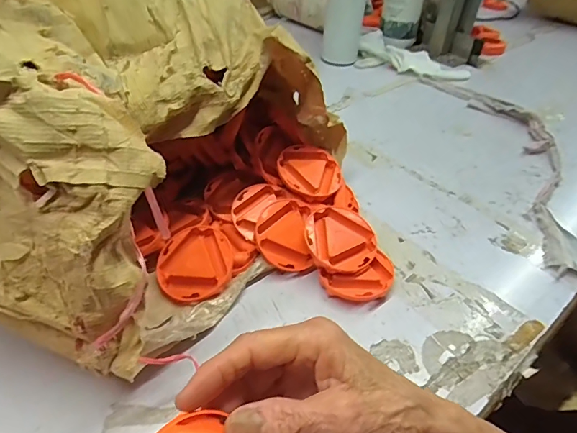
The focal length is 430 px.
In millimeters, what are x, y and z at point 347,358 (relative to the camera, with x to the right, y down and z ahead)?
(30, 74, 222)

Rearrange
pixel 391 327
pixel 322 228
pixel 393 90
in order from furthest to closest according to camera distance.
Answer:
pixel 393 90 > pixel 322 228 > pixel 391 327

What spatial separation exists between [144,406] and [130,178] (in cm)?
16.3

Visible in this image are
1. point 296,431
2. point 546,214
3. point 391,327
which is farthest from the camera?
point 546,214

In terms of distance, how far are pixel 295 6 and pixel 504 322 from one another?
2.563 ft

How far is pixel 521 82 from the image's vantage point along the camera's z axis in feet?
3.380

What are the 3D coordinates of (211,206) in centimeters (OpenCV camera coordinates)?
(-7.3, -1.0, 40.5)

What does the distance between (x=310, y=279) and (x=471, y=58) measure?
666 millimetres

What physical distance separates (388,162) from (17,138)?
0.418 m

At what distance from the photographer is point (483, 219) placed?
45.2cm

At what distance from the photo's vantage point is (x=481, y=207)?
1.537 feet

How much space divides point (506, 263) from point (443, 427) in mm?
229

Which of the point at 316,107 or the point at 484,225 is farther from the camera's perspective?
the point at 484,225

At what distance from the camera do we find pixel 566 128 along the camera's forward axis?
2.886 feet

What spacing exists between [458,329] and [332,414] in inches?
7.14

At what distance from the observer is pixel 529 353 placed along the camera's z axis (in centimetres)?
32.6

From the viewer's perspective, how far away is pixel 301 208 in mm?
394

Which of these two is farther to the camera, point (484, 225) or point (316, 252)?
point (484, 225)

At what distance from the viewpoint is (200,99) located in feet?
1.071

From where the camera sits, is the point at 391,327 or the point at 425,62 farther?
the point at 425,62

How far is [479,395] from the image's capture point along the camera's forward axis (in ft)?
0.981

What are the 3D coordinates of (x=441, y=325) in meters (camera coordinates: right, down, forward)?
(0.123, 0.088, 0.344)

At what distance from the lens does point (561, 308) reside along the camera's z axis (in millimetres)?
360
